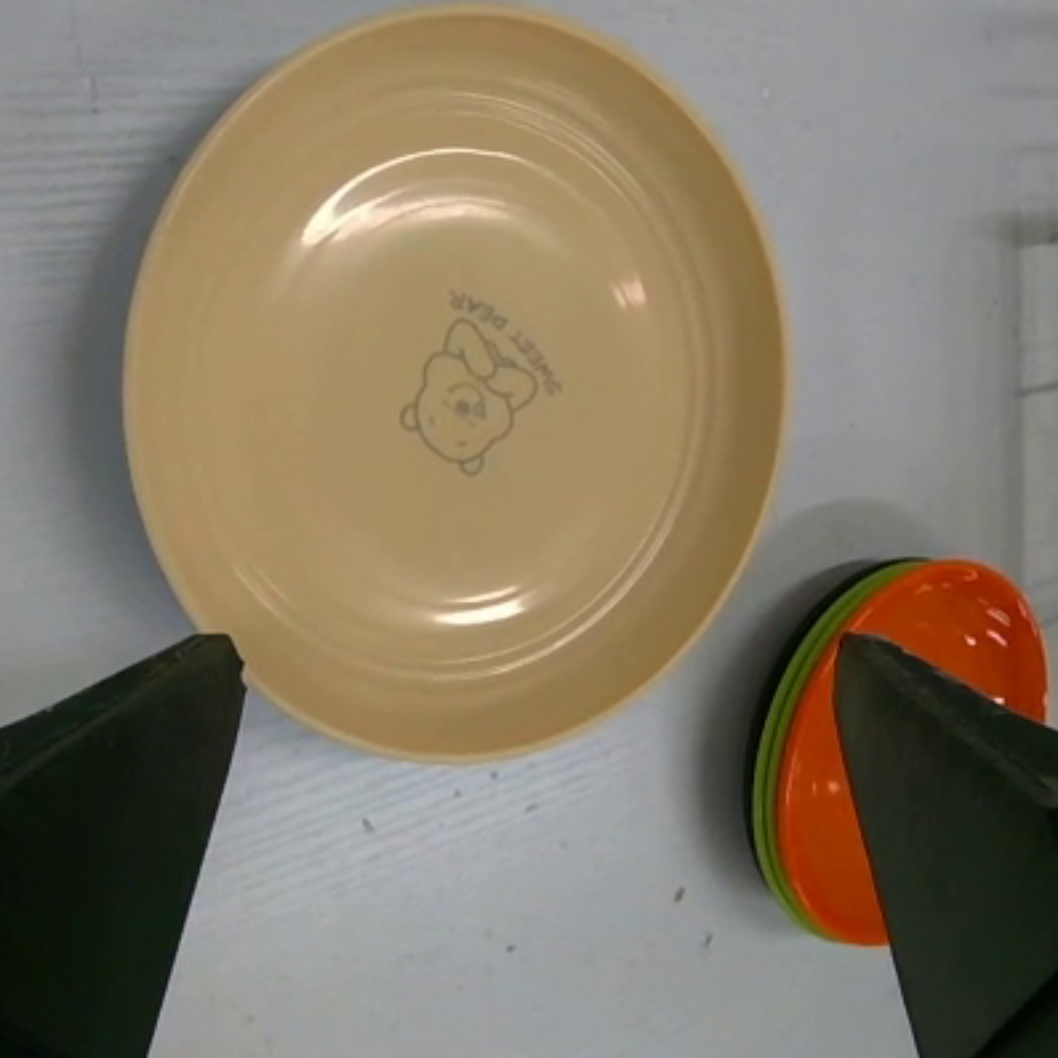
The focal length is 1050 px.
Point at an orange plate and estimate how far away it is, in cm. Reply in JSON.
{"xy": [819, 808], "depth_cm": 38.4}
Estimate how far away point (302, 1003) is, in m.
0.309
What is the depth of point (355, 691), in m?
0.281
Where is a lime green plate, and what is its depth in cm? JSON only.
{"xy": [766, 782], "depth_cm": 35.9}
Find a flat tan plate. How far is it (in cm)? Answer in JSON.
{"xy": [459, 379], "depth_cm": 29.6}
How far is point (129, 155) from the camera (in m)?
0.253
